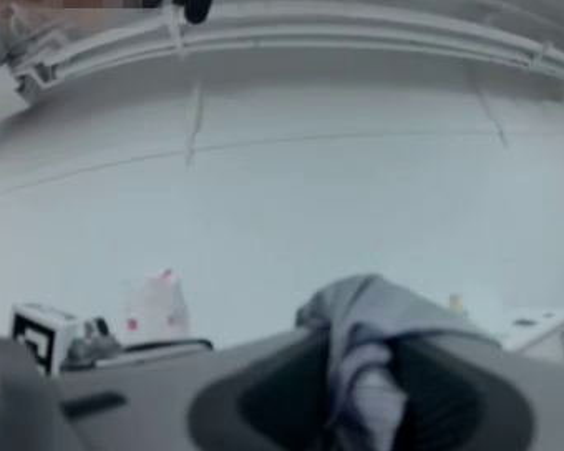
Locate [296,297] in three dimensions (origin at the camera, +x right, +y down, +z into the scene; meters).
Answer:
(0.070, 0.415, 1.444)

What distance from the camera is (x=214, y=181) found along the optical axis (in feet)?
5.491

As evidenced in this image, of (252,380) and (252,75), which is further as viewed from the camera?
(252,75)

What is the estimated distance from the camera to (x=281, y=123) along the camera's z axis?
1.747 metres

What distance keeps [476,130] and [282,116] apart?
162.0cm

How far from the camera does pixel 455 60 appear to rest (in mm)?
1779

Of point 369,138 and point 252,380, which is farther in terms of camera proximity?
point 369,138

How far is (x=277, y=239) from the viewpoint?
153.4 cm

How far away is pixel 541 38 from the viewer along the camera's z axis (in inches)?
51.31

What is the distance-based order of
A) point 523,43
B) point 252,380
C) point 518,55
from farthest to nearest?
point 518,55 → point 523,43 → point 252,380

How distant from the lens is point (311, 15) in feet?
4.201

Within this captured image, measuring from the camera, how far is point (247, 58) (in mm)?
1958

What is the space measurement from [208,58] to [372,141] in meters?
1.624

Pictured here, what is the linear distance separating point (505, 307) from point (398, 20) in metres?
2.134

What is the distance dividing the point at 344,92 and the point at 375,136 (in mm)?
480

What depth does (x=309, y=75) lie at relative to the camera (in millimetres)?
1846

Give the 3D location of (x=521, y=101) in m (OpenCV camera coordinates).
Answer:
(2.369, -1.282, 1.588)

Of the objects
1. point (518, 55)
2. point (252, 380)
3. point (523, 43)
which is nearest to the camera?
point (252, 380)

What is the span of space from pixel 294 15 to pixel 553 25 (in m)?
2.822

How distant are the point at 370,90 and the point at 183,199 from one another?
5.298 feet

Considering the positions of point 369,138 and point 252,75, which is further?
point 252,75

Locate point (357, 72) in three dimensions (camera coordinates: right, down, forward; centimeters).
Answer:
(57.1, -129.9, 181.3)

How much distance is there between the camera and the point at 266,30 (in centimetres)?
140.8
